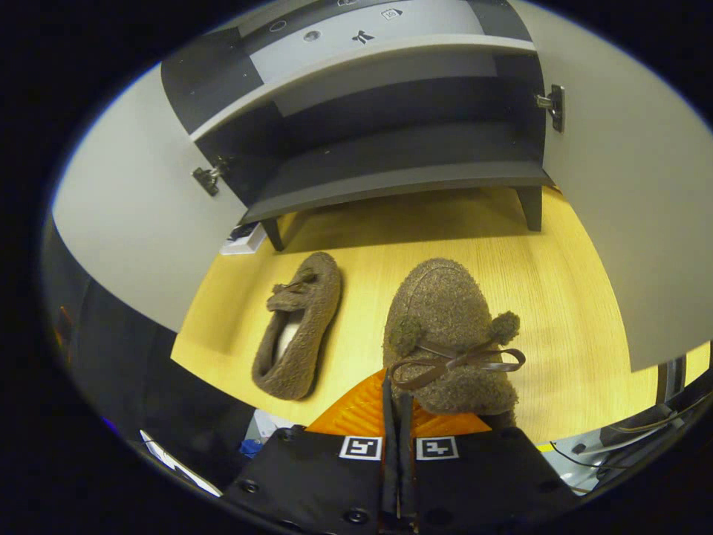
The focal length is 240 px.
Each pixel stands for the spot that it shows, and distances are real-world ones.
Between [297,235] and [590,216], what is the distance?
1.633 feet

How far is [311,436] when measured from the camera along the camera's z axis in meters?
0.064

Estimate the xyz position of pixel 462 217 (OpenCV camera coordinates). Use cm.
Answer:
(17.5, -9.8, 35.9)

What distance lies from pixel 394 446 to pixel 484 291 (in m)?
0.254

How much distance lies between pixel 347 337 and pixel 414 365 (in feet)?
0.686

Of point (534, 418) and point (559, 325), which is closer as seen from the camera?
point (534, 418)

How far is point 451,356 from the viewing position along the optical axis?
0.100m

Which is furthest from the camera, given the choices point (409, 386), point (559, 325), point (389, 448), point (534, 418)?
point (559, 325)

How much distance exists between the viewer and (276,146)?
0.443 meters

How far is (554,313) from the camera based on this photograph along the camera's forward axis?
20.1cm

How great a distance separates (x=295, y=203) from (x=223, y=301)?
0.310 metres

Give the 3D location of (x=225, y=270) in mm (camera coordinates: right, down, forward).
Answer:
(-341, 5, 544)

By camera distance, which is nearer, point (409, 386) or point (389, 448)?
point (389, 448)

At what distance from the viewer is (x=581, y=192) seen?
12.0 cm

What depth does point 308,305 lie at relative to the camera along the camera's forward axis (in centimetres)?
28.2

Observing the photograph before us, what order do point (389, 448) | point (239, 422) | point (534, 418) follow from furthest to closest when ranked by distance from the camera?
point (239, 422) → point (534, 418) → point (389, 448)

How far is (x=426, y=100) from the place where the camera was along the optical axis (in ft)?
1.163

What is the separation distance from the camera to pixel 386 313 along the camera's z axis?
30.1cm

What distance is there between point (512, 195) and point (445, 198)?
0.424ft

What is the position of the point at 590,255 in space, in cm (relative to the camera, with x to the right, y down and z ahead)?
(33.1, -2.3, 21.4)

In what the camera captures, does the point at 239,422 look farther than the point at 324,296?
Yes

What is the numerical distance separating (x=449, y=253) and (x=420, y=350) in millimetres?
247

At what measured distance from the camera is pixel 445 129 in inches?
13.51
